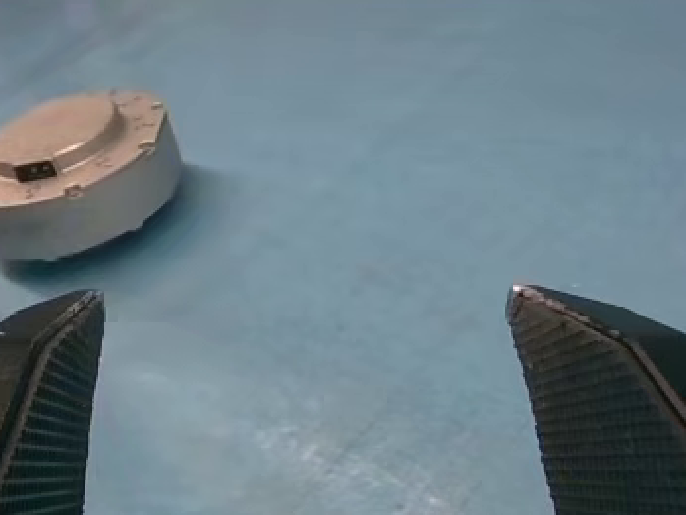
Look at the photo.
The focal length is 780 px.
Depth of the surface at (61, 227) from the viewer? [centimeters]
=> roughly 28.4 centimeters
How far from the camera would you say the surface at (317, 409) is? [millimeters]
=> roughly 220 millimeters
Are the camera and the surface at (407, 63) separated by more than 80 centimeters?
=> no
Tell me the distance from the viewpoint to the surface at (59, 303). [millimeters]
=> roughly 90 millimeters
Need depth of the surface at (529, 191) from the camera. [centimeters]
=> roughly 28.6 centimeters
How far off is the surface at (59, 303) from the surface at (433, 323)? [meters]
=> roughly 0.162 meters
